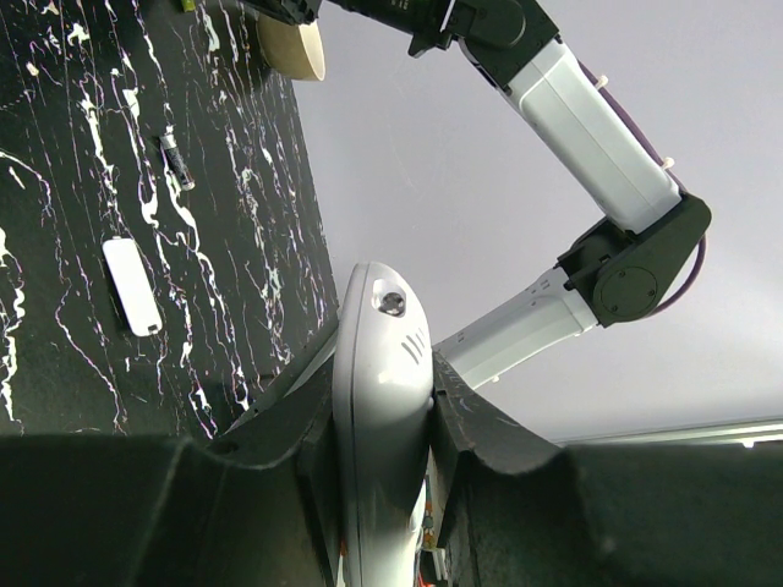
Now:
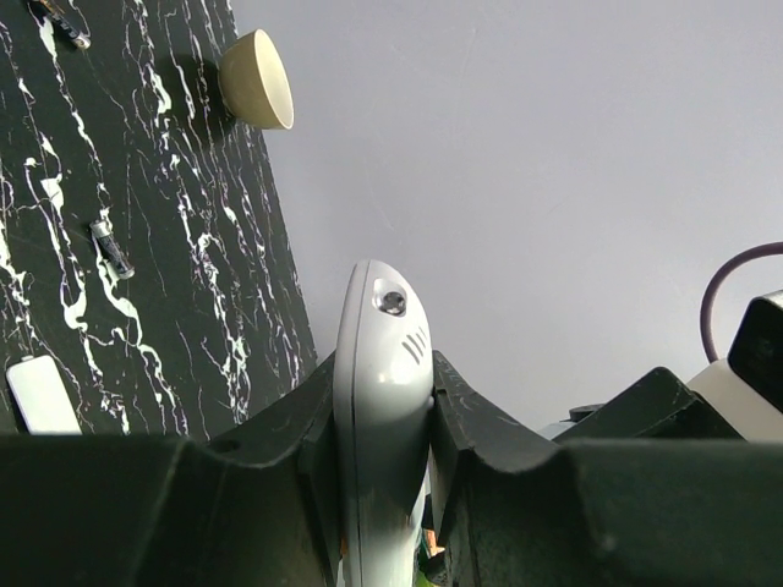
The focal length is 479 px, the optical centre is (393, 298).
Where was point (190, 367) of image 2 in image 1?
[236, 283]
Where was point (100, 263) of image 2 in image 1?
[167, 172]
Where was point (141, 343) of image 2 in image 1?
[198, 250]
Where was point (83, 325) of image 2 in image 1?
[155, 223]
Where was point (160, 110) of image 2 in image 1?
[211, 48]
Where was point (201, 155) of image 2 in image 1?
[243, 97]
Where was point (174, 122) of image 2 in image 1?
[222, 62]
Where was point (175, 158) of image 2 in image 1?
[223, 94]
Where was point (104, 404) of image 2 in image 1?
[172, 294]
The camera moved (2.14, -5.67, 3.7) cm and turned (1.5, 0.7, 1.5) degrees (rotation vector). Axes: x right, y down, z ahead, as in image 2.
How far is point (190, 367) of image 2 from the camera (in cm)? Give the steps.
Match in image 1: (236, 283)
Lens distortion: small
Corrected for the turn = (236, 283) rotated by (-1.5, -0.7, -1.5) degrees = (229, 300)
Parallax in y = 300 − 367 = -67 px
Pixels from centre = 300 − 298 = 2 px
Depth = (focal length × move down − pixels from centre × move ahead) ÷ parallax = (479 × (-5.67) − 2 × 3.7) ÷ (-67) = (-2715.93 − 7.4) ÷ (-67) = -2723.33 ÷ (-67) = 40.6 cm
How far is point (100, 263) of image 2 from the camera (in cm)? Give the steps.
Match in image 1: (167, 172)
Lens distortion: small
Corrected for the turn = (167, 172) rotated by (-1.5, -0.7, -1.5) degrees = (158, 191)
Parallax in y = 191 − 263 = -72 px
Pixels from centre = 191 − 298 = -107 px
Depth = (focal length × move down − pixels from centre × move ahead) ÷ parallax = (479 × (-5.67) − (-107) × 3.7) ÷ (-72) = (-2715.93 − (-395.9)) ÷ (-72) = -2320.03 ÷ (-72) = 32.2 cm
